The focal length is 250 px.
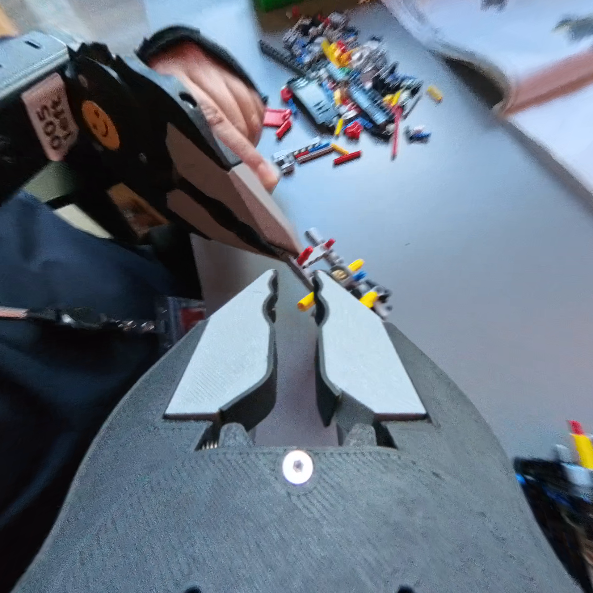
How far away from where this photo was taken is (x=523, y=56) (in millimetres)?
243

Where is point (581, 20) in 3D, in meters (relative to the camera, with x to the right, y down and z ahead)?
(0.282, -0.273, 0.246)

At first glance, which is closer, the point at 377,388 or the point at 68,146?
the point at 377,388

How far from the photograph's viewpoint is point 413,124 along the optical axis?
10.51 inches

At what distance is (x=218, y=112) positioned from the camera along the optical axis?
0.487 ft

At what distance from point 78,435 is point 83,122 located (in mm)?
221

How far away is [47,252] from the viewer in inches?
7.96

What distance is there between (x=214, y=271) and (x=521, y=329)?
26.0cm

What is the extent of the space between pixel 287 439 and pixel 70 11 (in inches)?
103.96

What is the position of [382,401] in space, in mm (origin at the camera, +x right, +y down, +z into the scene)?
(23, 28, 67)

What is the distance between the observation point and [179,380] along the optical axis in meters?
0.072

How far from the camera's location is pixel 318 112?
27.4 centimetres

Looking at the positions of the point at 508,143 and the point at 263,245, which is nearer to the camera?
the point at 263,245

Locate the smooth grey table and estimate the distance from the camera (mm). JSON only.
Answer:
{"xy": [465, 256], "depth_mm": 212}

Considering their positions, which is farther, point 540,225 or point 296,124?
point 296,124

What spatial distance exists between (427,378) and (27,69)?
223mm

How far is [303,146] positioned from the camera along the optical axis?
268mm

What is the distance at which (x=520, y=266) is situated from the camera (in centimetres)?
20.3
